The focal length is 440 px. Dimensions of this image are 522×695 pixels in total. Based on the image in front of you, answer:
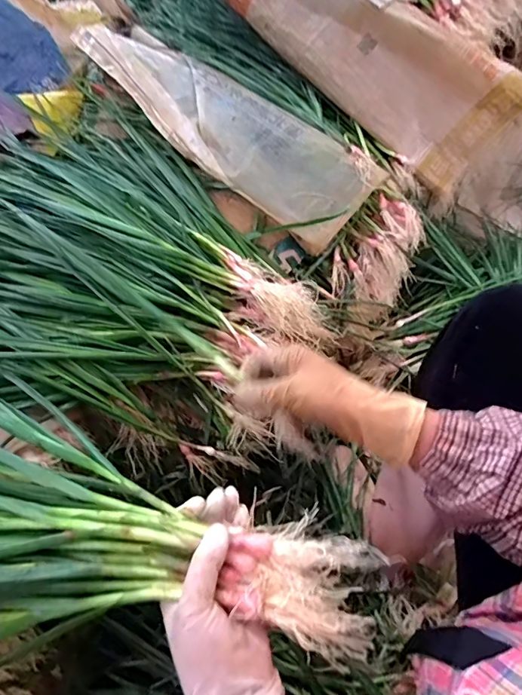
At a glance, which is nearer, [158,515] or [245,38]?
[158,515]

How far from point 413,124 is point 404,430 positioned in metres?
0.62

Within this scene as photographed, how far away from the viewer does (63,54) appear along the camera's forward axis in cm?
85.3

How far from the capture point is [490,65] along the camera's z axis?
0.69m

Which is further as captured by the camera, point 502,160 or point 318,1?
point 502,160

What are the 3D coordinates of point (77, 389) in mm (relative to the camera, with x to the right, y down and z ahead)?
(-214, 49, 509)

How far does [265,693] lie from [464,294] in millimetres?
666

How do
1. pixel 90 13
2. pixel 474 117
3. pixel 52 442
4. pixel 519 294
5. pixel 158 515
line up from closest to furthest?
pixel 158 515 < pixel 52 442 < pixel 519 294 < pixel 474 117 < pixel 90 13

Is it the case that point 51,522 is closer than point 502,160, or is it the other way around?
point 51,522

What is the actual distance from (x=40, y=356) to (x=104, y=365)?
71 millimetres

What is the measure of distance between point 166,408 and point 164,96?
485mm

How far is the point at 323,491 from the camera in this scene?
737 millimetres

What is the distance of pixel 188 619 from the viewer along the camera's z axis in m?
0.29

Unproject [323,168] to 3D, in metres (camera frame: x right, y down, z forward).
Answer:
(0.098, -0.278, 0.679)

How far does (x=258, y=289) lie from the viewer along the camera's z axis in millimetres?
566

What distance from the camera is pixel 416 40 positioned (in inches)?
27.34

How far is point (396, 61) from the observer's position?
2.374 feet

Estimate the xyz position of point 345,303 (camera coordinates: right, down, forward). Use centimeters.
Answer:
(13.4, -7.0, 69.8)

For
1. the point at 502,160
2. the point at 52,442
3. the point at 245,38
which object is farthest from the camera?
the point at 502,160

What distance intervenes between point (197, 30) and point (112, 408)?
775mm

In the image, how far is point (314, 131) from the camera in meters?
0.70

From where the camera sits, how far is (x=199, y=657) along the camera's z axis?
0.29m

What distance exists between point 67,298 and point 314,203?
0.38 metres
